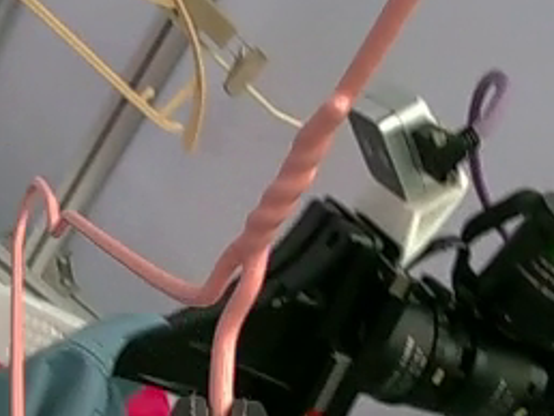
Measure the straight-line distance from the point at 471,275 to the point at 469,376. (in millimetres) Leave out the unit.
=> 50
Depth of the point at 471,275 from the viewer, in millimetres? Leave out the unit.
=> 411
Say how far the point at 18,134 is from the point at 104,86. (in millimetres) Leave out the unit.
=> 161
